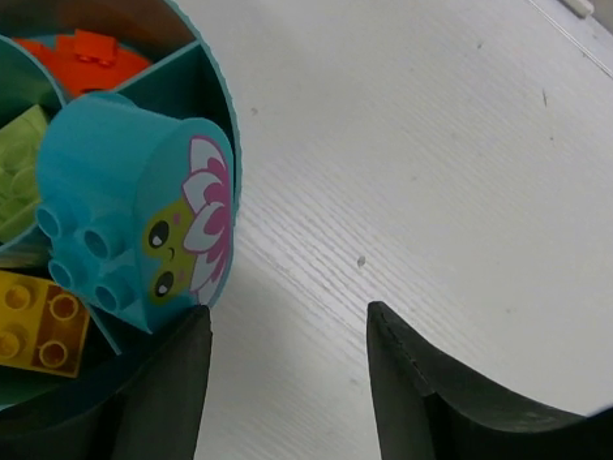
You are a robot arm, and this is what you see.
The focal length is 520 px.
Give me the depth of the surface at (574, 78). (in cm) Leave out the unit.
28.6

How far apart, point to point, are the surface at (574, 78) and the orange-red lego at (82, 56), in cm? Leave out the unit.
25.0

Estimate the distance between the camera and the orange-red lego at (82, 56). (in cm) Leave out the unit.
20.2

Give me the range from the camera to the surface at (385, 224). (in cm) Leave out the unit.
26.6

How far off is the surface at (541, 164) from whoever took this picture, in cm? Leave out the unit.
28.0

